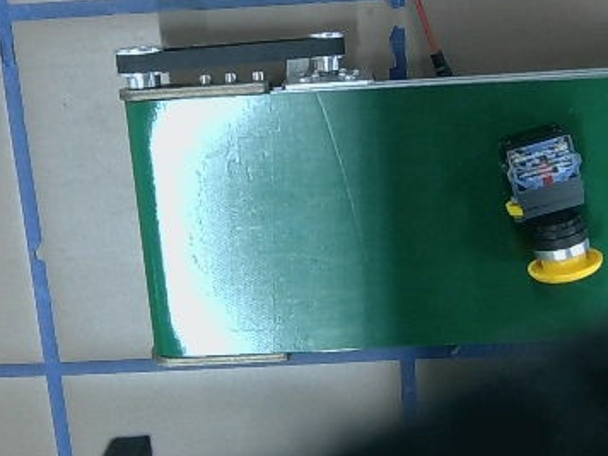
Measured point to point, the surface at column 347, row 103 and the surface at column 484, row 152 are 0.08 meters apart.
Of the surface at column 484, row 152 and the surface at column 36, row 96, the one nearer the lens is the surface at column 484, row 152.
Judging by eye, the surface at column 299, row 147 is 0.43 meters from the camera.
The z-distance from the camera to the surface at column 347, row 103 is 0.42 meters.
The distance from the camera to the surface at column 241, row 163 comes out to 0.43 meters.
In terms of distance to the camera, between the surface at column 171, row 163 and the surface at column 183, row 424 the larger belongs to the surface at column 183, row 424.
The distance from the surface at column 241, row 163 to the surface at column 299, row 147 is 0.03 meters.
